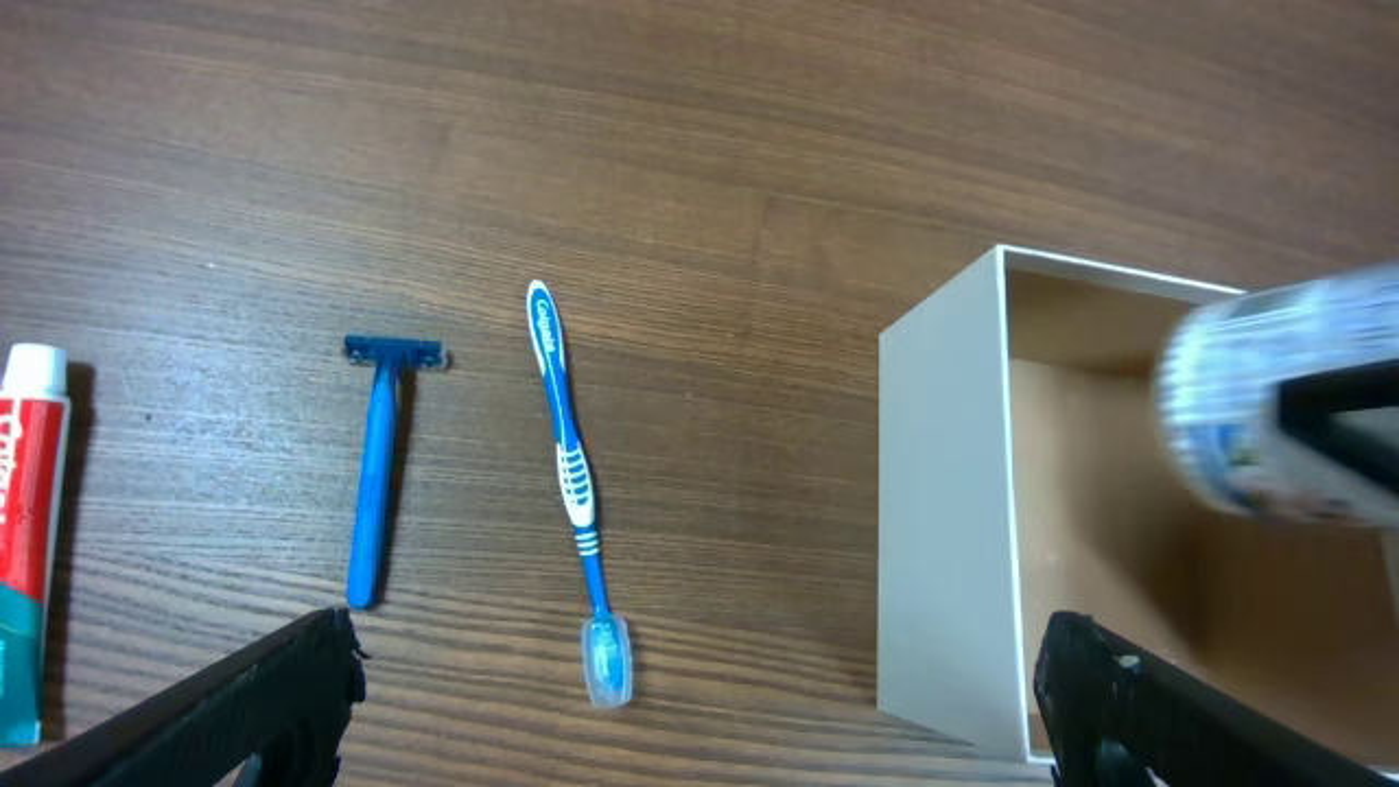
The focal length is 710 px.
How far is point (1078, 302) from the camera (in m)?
0.31
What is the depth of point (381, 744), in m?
0.27
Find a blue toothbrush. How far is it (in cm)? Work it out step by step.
Position in the image: (604, 626)
Edges: (550, 292), (614, 706)
Size in the image = √((614 - 550)² + (706 - 292)²) = 419 px
Physical size ≈ 18.1 cm
Distance = focal length × physical size / size in the image = 710 × 18.1 / 419 = 30.7 cm
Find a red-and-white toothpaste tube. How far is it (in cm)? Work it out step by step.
Position in the image: (36, 405)
Edges: (36, 344), (36, 742)
Size in the image = 742 - 344 = 398 px
Physical size ≈ 14.4 cm
Distance = focal length × physical size / size in the image = 710 × 14.4 / 398 = 25.7 cm
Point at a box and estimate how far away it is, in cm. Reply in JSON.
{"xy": [1041, 517], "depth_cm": 36.2}
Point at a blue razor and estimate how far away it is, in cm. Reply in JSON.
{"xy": [396, 353], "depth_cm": 30.3}
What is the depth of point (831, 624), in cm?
32.5
